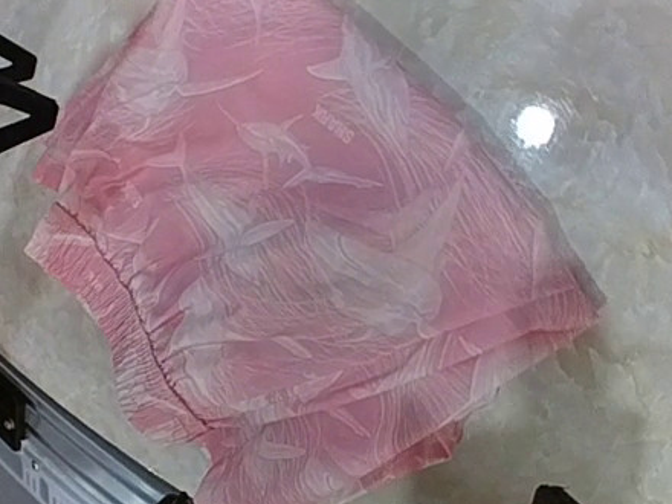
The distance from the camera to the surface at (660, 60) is 21 centimetres.
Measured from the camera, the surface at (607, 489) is 24 centimetres away.
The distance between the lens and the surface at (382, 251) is 24 centimetres.
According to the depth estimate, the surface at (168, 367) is 29 centimetres from the camera.
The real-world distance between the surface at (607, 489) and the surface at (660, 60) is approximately 23 centimetres.
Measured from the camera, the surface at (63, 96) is 37 centimetres away.
